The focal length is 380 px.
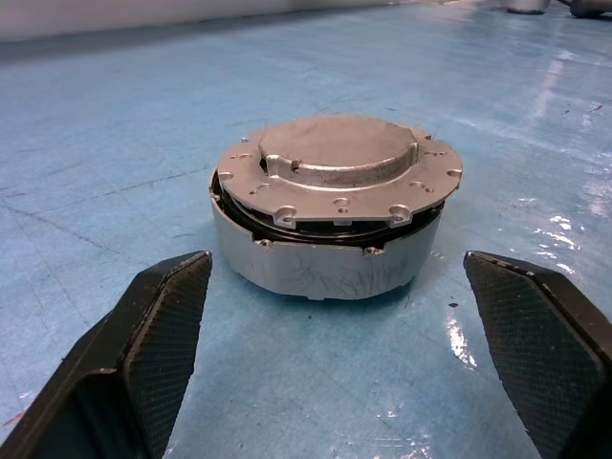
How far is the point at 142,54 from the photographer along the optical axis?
429 mm

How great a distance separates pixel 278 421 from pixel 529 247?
0.14m

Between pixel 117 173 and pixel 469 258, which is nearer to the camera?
pixel 469 258

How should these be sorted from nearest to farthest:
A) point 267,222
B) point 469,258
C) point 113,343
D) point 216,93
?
point 113,343 < point 469,258 < point 267,222 < point 216,93

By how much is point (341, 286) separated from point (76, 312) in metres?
0.10

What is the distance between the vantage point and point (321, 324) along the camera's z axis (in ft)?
0.44

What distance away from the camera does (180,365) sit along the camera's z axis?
81 millimetres

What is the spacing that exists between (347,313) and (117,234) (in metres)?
0.11

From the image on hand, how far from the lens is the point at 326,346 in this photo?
0.414ft

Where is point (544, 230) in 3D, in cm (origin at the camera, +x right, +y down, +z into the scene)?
(11.5, -0.1, 18.0)

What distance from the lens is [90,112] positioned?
29.1cm

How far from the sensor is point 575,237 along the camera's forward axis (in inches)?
6.94

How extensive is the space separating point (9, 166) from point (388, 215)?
23.3 cm

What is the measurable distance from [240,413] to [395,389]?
0.05 meters

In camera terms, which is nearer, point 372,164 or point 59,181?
point 372,164

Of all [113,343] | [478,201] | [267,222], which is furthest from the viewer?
[478,201]

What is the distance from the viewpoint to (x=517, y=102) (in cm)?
31.8

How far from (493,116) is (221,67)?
26.6 cm

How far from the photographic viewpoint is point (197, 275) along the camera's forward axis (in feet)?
0.31

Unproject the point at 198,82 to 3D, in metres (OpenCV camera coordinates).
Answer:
(-0.101, -0.139, 0.348)

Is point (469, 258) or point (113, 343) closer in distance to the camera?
point (113, 343)

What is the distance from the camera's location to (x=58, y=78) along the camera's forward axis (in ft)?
1.16

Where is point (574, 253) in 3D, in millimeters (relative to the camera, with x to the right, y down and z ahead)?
(120, 10, 167)
